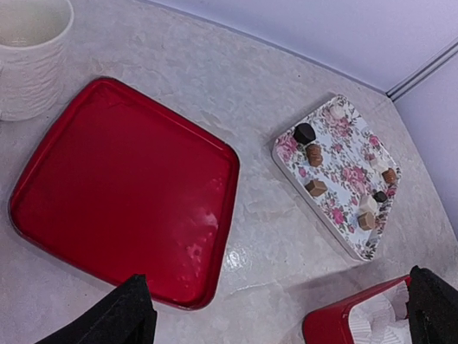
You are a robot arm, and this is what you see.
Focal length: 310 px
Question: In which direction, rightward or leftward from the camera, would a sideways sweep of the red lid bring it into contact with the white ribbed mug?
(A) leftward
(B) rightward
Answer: A

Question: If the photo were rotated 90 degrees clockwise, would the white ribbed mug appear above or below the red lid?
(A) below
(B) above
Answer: B

